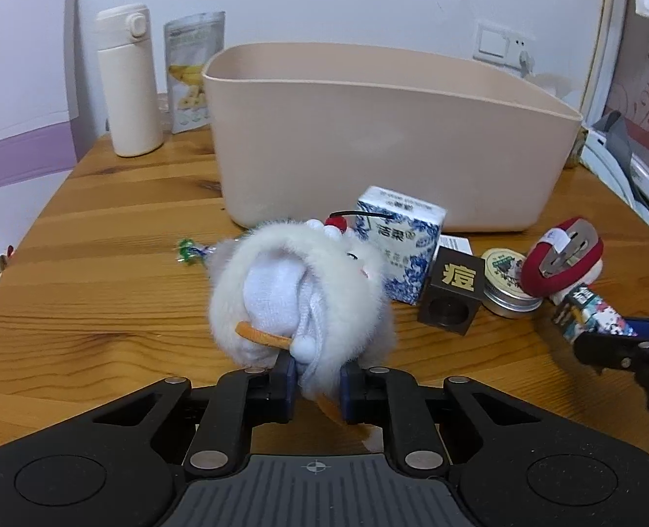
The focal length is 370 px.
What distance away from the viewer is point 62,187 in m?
0.329

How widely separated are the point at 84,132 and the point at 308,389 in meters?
0.697

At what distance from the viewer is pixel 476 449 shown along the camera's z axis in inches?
2.59

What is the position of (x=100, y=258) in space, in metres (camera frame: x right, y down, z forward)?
(-0.175, -0.004, 0.247)

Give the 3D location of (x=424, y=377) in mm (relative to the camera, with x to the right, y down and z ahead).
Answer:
(55, 63, 190)

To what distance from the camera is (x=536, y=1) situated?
1.854 ft

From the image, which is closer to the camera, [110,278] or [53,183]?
[110,278]

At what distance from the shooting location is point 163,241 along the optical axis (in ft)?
0.870

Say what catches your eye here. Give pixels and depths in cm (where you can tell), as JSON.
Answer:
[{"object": "round wooden table", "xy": [113, 259], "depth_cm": 24.7}, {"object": "lilac panel", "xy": [1, 108]}]

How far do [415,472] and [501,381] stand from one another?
6.29 inches

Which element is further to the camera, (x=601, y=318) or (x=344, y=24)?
(x=344, y=24)

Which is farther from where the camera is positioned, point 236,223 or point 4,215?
point 4,215

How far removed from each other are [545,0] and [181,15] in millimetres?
786

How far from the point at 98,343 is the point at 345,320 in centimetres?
16.3

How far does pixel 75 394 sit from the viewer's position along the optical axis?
0.162 metres

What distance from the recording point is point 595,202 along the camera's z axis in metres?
0.377

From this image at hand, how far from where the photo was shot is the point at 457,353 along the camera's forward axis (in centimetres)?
20.3

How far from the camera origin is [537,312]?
23.0 cm
